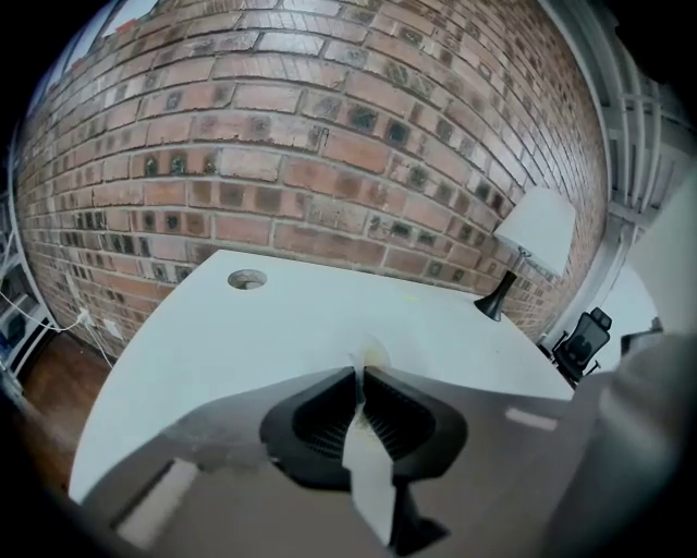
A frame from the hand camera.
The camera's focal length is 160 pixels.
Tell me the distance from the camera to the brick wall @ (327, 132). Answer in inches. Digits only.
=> 8.5
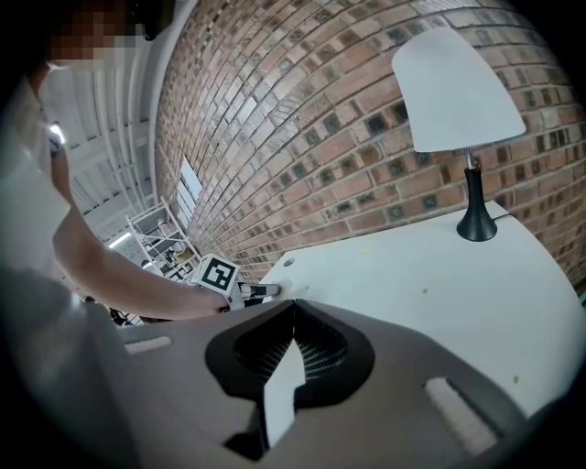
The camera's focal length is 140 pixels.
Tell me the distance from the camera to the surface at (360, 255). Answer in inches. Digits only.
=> 14.2
